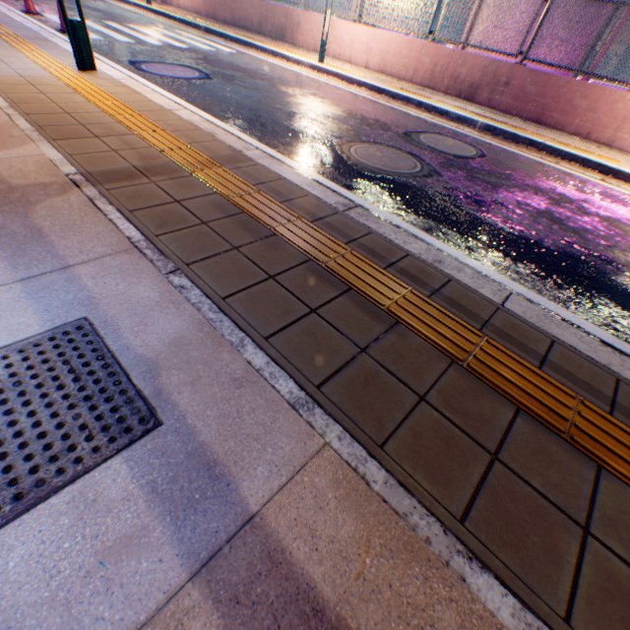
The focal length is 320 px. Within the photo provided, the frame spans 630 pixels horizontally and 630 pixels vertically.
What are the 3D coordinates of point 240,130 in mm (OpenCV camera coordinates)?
(-1027, -2550, 4352)

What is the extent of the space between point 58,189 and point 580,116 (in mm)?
10118

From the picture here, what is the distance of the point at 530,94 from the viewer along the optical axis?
25.3 ft

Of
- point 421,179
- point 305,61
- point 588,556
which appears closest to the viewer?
point 588,556

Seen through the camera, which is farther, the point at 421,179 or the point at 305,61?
the point at 305,61

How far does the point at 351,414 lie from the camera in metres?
1.29

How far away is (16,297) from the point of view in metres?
1.42

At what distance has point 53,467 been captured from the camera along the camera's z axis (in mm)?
985

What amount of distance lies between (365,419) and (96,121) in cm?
378

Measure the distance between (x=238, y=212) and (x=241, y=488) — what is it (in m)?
1.87

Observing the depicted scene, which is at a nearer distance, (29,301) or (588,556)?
(588,556)

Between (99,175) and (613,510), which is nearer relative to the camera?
(613,510)

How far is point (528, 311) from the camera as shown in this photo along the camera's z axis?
204 centimetres

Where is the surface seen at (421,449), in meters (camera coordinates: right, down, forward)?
(0.42, 0.53, 1.23)

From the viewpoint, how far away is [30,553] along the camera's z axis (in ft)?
2.75

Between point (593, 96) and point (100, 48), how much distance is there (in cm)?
1075

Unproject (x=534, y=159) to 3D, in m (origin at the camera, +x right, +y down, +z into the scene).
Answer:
(4.28, -3.03, 6.16)

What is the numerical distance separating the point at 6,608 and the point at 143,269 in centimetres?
135

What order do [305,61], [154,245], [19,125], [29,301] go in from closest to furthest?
[29,301] → [154,245] → [19,125] → [305,61]

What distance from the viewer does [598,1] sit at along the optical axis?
21.0 feet

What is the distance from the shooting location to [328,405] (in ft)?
4.28

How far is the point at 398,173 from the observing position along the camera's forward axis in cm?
419

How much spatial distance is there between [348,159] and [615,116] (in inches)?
278
